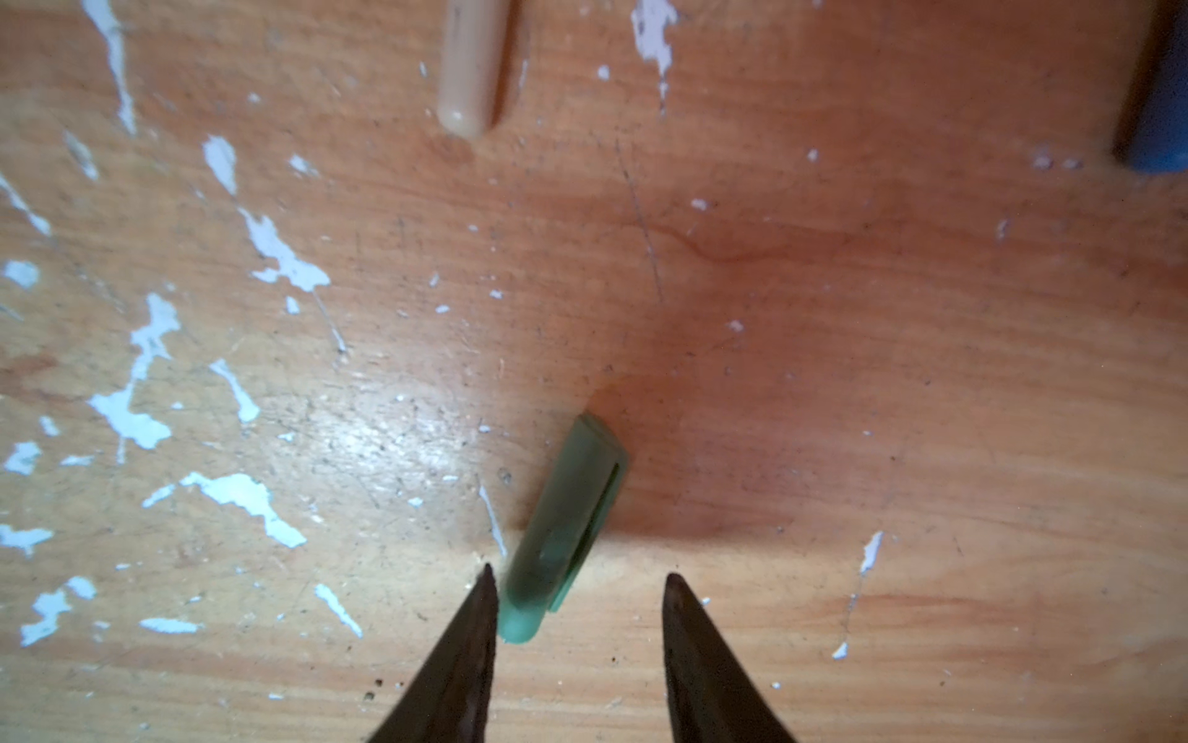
Tell me the width of the green pen cap in the real world. 18 millimetres
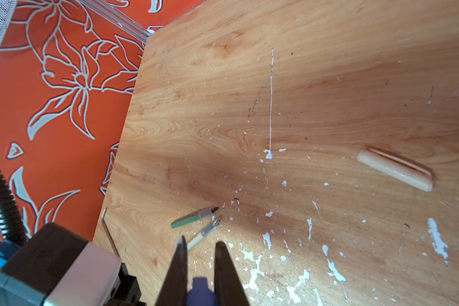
Tell me the width of the tan cap in the real world. 22 millimetres
